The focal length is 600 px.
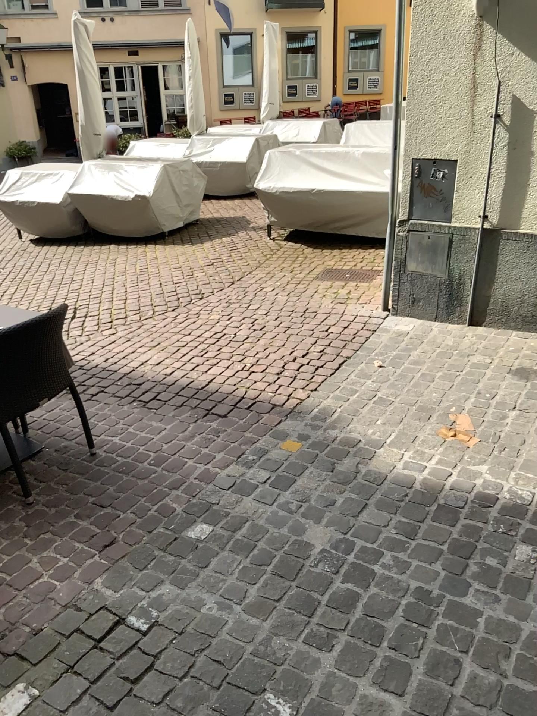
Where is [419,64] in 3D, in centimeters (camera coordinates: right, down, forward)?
(94, -176, 368)

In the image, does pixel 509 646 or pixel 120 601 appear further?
pixel 120 601

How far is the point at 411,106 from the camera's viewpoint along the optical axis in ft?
12.4

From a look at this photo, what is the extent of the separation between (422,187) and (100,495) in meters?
2.77

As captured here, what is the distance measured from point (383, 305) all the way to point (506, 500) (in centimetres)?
223

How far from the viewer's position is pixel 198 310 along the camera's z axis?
4.91 meters

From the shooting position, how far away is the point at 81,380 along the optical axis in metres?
3.82

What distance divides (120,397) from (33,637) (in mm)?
1785

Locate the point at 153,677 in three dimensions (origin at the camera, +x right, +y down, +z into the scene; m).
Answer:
(-0.34, 0.96, 1.76)

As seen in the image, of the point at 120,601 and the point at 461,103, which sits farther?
the point at 461,103

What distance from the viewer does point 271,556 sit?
223 centimetres

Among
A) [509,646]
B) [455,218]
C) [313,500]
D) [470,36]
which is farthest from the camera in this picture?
[455,218]

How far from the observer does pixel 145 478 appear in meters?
2.78

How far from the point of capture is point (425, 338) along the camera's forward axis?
406 centimetres

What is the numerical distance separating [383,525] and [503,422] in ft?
3.34

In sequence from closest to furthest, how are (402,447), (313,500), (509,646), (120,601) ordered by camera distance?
(509,646) → (120,601) → (313,500) → (402,447)

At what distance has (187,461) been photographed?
114 inches

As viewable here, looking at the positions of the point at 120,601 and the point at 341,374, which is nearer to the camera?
the point at 120,601

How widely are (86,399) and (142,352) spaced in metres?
0.71

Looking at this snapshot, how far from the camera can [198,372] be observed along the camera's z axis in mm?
3855

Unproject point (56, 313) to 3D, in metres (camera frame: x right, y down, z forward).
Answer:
(-0.95, -0.17, 2.69)

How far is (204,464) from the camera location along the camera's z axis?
2.87 metres

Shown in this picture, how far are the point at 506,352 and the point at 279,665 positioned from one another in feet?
8.52
